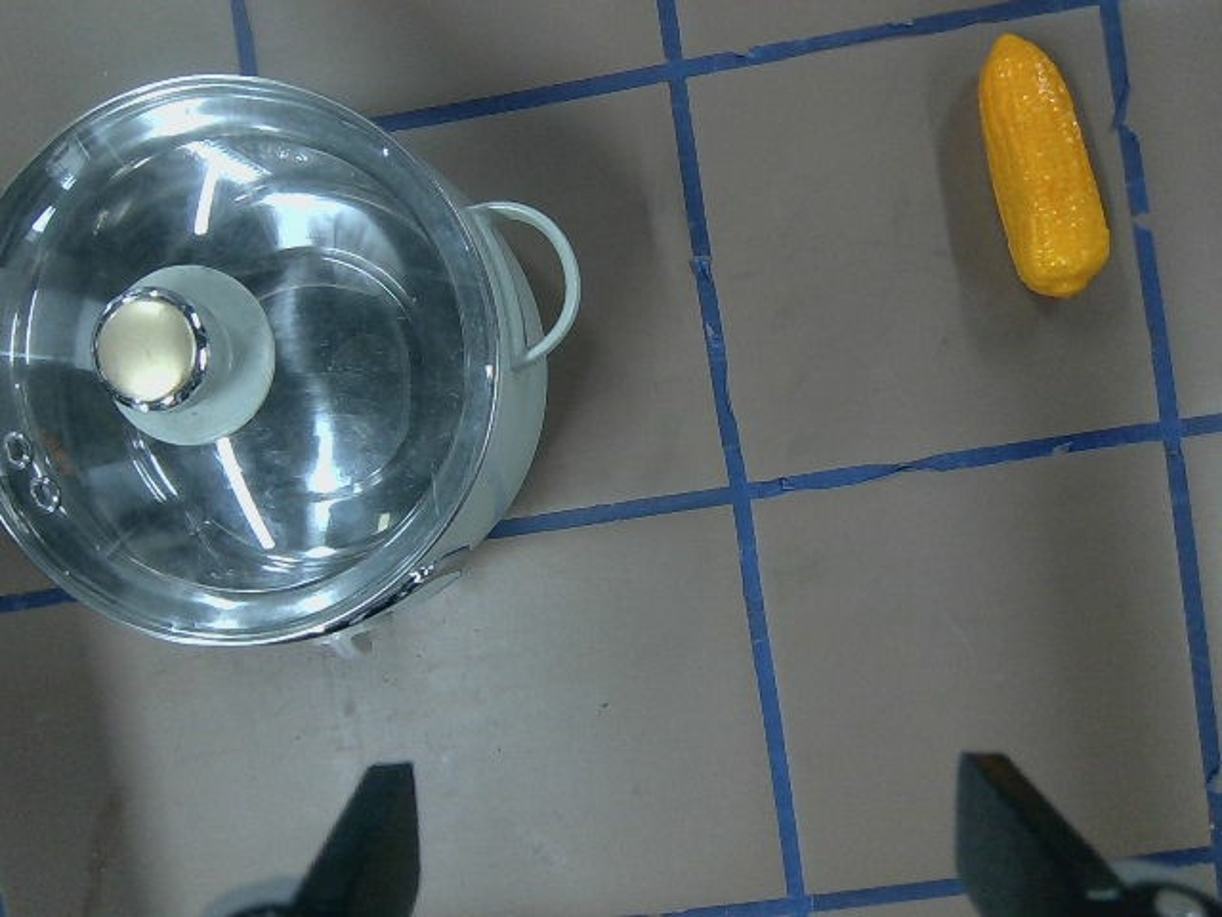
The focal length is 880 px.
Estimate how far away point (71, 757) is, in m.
0.531
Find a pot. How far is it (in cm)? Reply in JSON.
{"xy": [264, 457], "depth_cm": 47.3}
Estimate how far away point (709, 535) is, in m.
0.500
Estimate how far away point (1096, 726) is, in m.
0.490
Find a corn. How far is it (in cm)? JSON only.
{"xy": [1045, 190], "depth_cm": 44.3}
